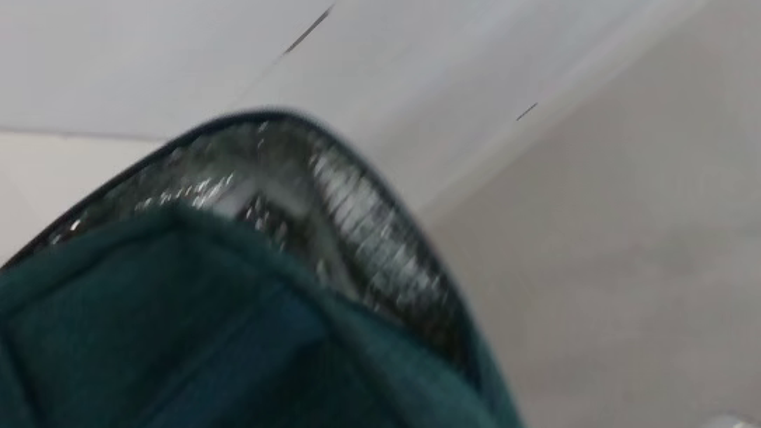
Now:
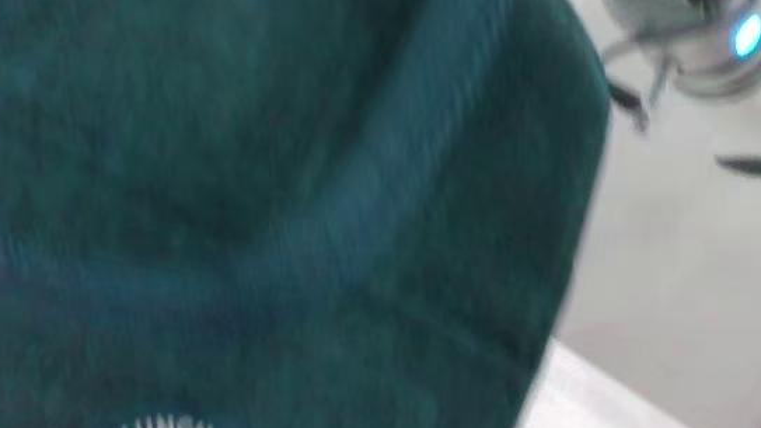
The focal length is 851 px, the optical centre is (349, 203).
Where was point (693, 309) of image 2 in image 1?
[664, 352]
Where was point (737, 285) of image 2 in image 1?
[715, 345]
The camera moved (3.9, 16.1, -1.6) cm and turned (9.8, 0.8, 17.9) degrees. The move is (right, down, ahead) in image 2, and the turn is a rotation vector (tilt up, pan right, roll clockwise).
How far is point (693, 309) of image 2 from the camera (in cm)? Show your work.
Same point in image 1: (664, 352)
Lens distortion: small
Without the rotation = (664, 352) rotated by (-9.8, -0.8, -17.9) degrees = (716, 397)
Disparity in y = 397 - 309 = 88 px
Pixels from centre = 397 - 203 = 194 px
Depth = (focal length · move down - pixels from centre · move ahead) / disparity = (851 · 16.1 - 194 · (-1.6)) / 88 = (13701.1 - (-310.4)) / 88 = 14011.5 / 88 = 159.2 cm
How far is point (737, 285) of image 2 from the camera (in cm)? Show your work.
Same point in image 1: (715, 345)
Lens distortion: small
Without the rotation = (715, 345) rotated by (-9.8, -0.8, -17.9) degrees = (762, 373)
Disparity in y = 373 - 285 = 88 px
Pixels from centre = 373 - 203 = 170 px
Depth = (focal length · move down - pixels from centre · move ahead) / disparity = (851 · 16.1 - 170 · (-1.6)) / 88 = (13701.1 - (-272)) / 88 = 13973.1 / 88 = 158.8 cm
